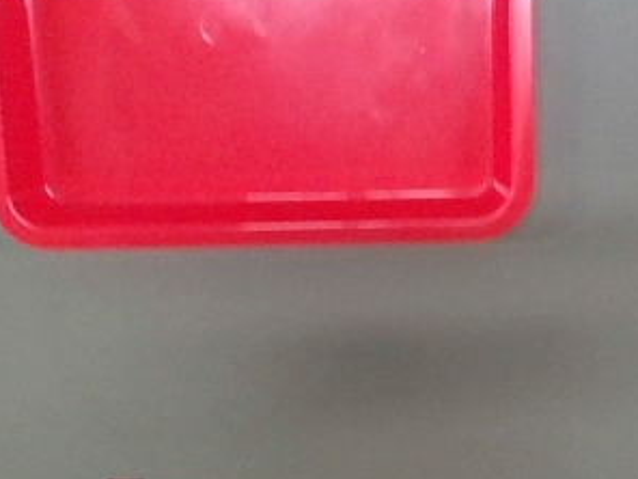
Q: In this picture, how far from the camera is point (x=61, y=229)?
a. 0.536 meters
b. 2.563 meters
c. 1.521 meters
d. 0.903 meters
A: a.
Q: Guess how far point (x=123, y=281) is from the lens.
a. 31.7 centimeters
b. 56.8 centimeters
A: b.
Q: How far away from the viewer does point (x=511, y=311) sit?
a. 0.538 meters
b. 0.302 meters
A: a.
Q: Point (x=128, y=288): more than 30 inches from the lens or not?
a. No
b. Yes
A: a.
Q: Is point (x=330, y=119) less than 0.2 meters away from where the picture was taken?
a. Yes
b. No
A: b.
